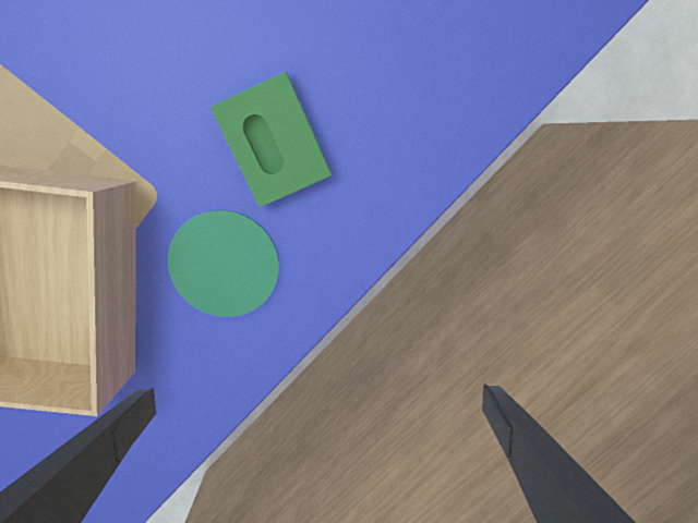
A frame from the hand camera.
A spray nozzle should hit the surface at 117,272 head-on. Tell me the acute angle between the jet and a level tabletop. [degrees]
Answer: 0
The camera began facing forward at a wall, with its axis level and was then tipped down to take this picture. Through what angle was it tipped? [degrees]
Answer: 75
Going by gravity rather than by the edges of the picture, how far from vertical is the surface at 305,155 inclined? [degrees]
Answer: 90
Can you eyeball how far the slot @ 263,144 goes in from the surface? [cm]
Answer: 1
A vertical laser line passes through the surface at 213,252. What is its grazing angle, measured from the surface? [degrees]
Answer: 90
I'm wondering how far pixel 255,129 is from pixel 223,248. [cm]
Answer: 10
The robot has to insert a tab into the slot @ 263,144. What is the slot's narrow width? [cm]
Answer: 2
